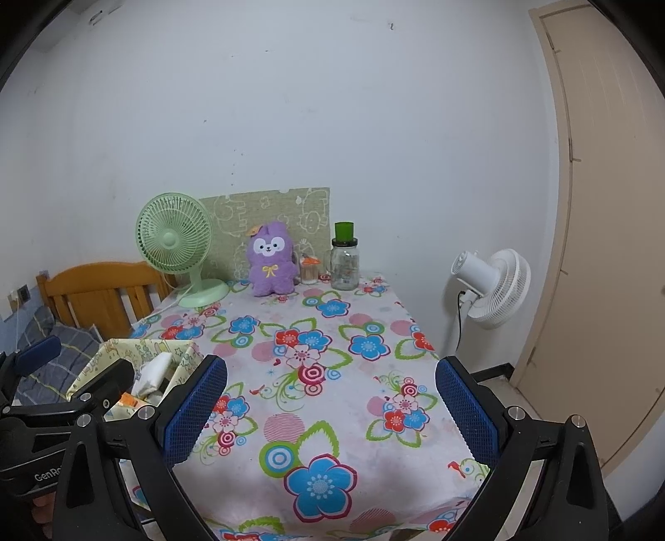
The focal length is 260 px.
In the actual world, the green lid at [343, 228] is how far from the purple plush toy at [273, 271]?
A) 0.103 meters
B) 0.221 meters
B
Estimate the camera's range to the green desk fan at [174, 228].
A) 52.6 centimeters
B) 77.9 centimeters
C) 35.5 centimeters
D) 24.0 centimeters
A
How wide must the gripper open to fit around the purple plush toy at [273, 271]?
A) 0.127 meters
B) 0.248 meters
A
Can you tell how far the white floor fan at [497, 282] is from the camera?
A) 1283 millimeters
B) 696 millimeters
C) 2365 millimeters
B
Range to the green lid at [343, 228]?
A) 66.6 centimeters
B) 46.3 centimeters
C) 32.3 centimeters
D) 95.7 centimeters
A
